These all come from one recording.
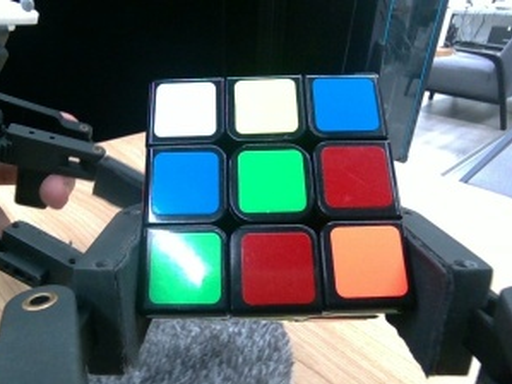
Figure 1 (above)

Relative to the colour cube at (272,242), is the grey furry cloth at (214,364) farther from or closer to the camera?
farther
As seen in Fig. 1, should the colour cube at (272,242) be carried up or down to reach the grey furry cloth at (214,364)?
down
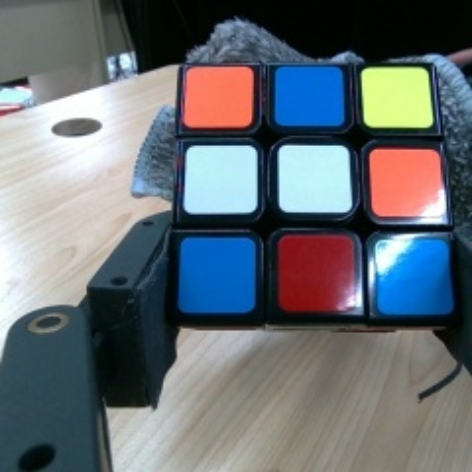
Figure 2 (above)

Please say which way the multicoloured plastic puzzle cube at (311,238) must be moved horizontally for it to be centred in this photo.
left
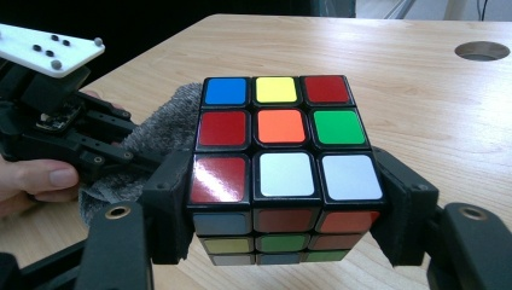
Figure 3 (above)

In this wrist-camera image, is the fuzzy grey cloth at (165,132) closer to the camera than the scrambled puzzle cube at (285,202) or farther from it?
farther
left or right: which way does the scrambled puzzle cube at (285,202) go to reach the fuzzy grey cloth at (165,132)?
left
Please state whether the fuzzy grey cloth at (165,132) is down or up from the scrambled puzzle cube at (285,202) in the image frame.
up
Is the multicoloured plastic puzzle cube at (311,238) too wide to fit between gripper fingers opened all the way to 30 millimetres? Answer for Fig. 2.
yes
